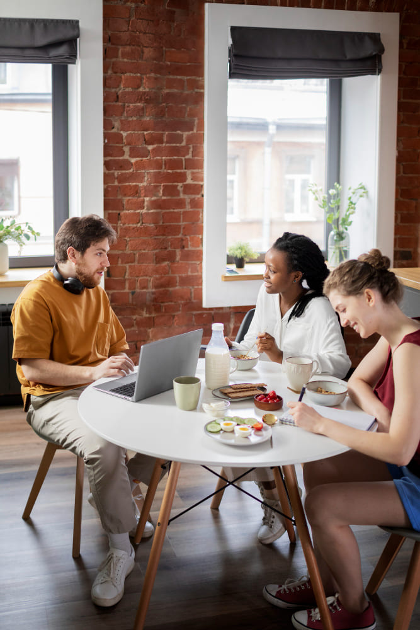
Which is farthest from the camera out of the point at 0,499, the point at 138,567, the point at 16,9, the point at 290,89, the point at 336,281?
the point at 290,89

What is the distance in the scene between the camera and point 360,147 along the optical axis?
4.36m

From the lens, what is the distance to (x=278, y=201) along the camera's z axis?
4488mm

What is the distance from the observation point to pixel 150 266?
404cm

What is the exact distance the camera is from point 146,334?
4.10 m

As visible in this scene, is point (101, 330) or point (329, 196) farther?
point (329, 196)

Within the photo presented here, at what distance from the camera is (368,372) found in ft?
6.63

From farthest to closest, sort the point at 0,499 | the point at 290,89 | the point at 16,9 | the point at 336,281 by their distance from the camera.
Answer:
the point at 290,89, the point at 16,9, the point at 0,499, the point at 336,281

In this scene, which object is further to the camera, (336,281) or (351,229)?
(351,229)

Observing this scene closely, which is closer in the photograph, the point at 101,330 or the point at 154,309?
the point at 101,330

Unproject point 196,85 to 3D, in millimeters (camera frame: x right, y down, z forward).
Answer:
(-83, -1435, 3932)

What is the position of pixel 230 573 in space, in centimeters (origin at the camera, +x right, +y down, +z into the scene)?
(7, 90, 220)

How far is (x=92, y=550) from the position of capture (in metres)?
2.33

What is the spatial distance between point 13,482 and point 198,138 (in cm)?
234

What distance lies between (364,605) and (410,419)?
2.04 feet

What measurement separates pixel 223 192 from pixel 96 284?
1.73 metres

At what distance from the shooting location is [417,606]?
2.02 meters

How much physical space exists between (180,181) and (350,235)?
1.36m

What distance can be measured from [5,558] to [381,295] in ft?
5.28

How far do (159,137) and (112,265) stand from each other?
0.85 metres

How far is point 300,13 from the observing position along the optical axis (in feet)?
12.9

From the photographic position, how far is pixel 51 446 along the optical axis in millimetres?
2365

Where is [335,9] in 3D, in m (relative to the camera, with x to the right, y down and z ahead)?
(0.81, -1.95, 4.03)
